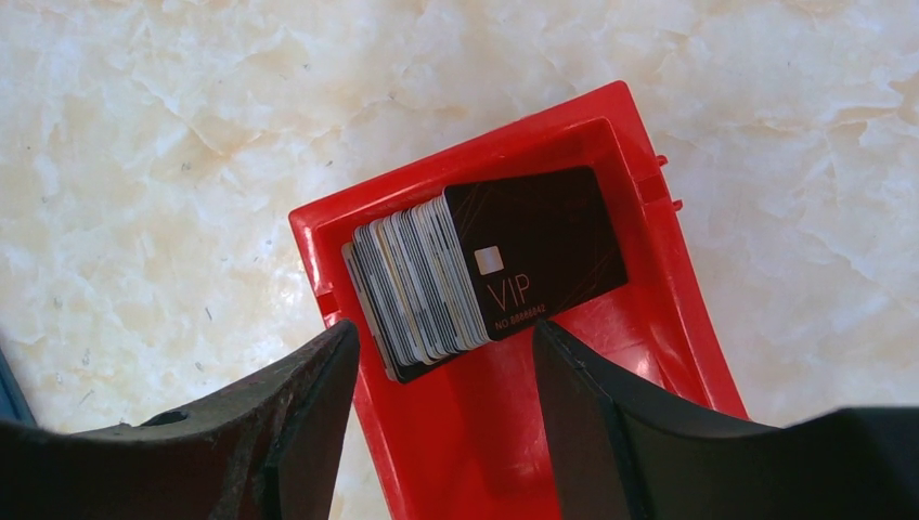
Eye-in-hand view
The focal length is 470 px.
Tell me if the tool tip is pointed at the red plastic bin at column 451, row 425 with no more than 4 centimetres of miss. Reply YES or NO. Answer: NO.
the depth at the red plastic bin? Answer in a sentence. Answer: It's about 21.8 centimetres away.
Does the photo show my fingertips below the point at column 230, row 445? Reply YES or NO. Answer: NO.
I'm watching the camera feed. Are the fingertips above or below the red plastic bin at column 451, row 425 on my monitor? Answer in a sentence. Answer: In the picture, the fingertips are above the red plastic bin at column 451, row 425.
